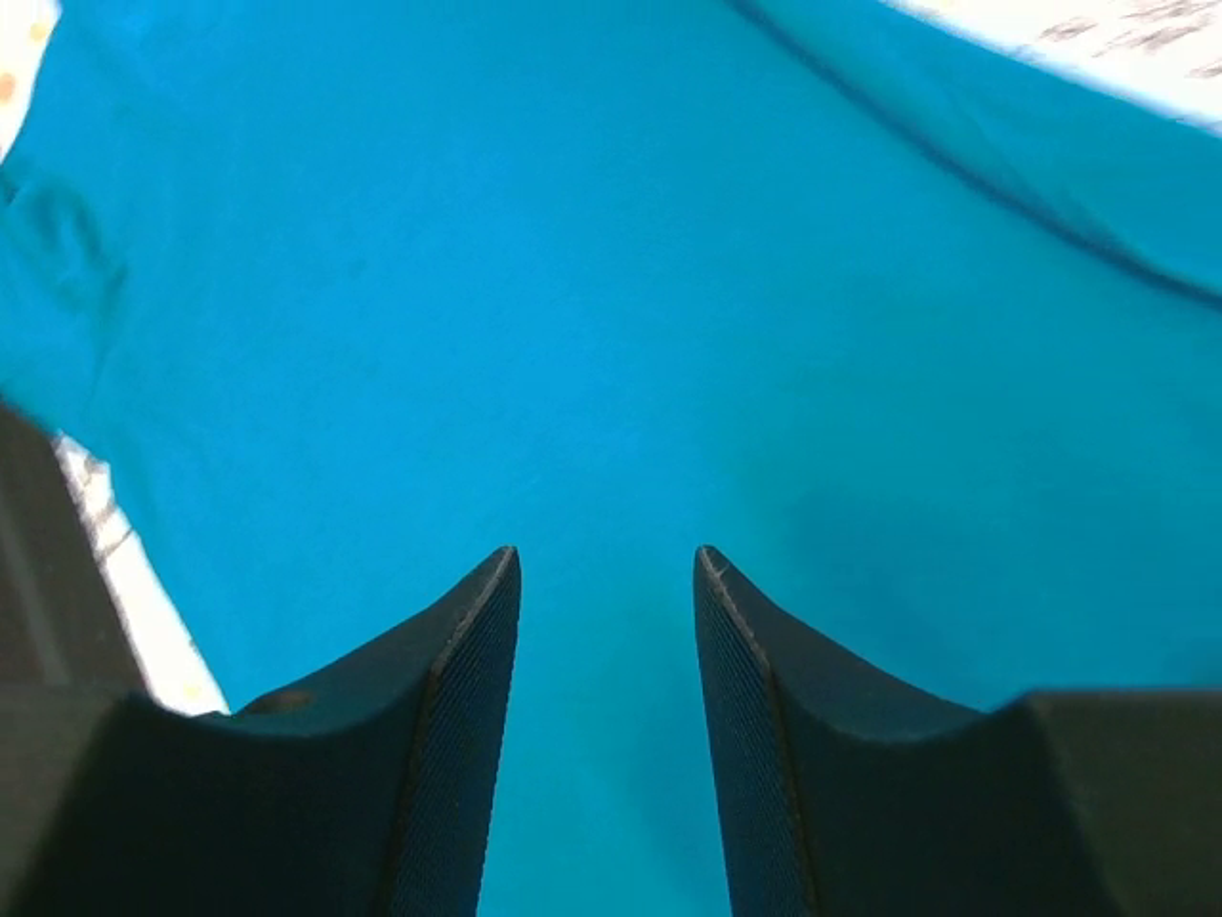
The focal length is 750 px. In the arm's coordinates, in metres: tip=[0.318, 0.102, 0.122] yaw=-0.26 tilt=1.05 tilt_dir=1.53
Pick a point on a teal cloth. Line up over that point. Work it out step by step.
Teal cloth: pixel (392, 291)
Spot straight below the gripper: (726, 565)
Gap right in the picture ≈ -0.140 m
Gap up in the picture ≈ 0.114 m
Picture right, in the arm's axes = (cos(yaw), sin(yaw)) = (cos(-0.26), sin(-0.26)) = (0.966, -0.257)
Picture up, in the arm's axes = (-sin(yaw), cos(yaw)) = (0.257, 0.966)
Move = gap right · picture right + gap up · picture up = -0.140 · (0.966, -0.257) + 0.114 · (0.257, 0.966) = (-0.106, 0.146) m
Target = tip + move = (0.318, 0.102) + (-0.106, 0.146) = (0.212, 0.248) m
Distance to move = √((-0.106)² + 0.146²) = 0.180 m
Lined up before moving (within 0.02 m)? 0.180 ≥ 0.02, so no
